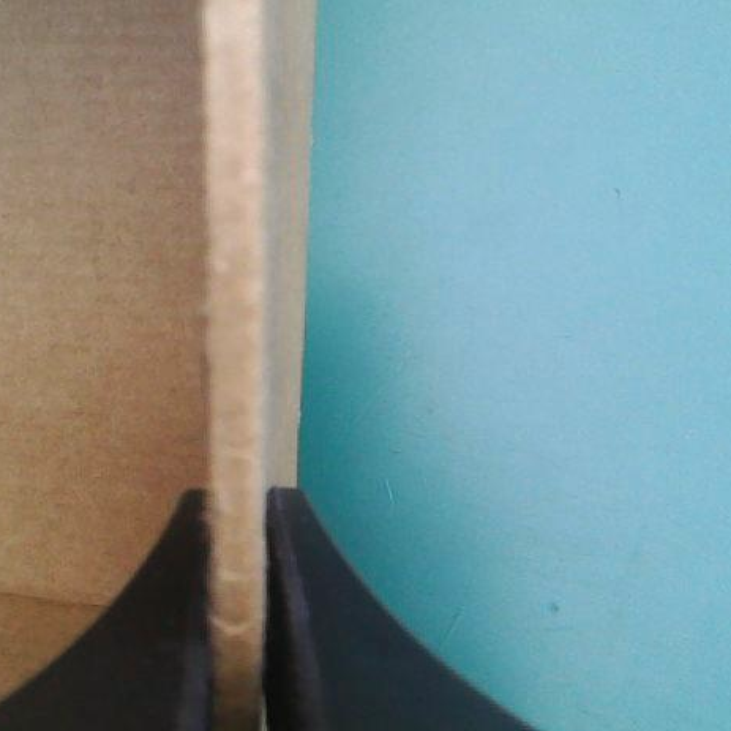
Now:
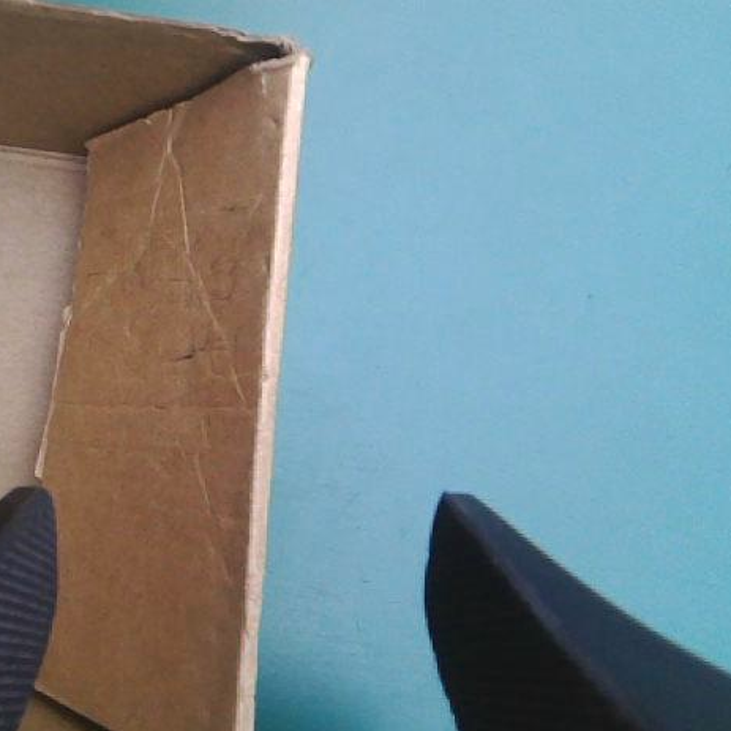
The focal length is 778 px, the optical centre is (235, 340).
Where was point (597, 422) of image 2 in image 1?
[625, 304]
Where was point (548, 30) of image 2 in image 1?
out of view
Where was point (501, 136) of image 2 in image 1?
[525, 52]
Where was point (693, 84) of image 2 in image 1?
out of view
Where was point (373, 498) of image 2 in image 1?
[399, 377]
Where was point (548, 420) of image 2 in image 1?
[572, 305]
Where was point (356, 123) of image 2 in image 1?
[386, 62]
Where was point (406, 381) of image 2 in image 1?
[431, 277]
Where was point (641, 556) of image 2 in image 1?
[673, 429]
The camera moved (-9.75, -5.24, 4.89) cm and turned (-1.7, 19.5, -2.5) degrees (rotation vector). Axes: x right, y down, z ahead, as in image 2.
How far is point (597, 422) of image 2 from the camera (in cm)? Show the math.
Same point in image 1: (625, 304)
Lens distortion: small
Without the rotation = (625, 304) rotated by (1.7, -19.5, 2.5) degrees = (334, 295)
Parallax in x = 334 - 597 = -263 px
Pixels from centre = 334 - 235 = 99 px
Depth = (focal length * move right - pixels from centre * move ahead) / parallax = (778 * (-9.75) - 99 * 4.89) / (-263) = (-7585.5 - 484.11) / (-263) = -8069.61 / (-263) = 30.7 cm
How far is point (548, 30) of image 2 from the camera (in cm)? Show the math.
Same point in image 1: out of view, so can't triangulate
Depth: about 33.0 cm
